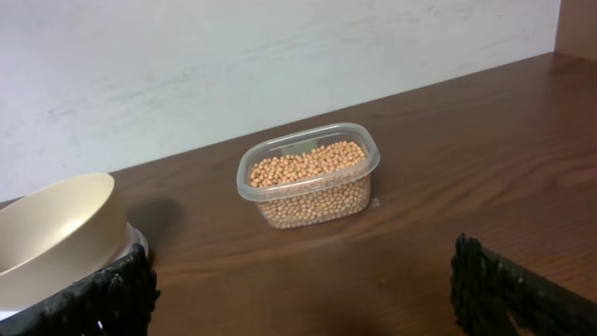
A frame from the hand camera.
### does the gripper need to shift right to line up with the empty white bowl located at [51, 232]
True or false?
False.

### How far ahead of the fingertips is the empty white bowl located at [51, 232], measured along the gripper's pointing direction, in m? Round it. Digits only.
0.24

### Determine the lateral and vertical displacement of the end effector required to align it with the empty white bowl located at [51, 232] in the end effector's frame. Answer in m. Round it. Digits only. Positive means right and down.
-0.31, 0.16

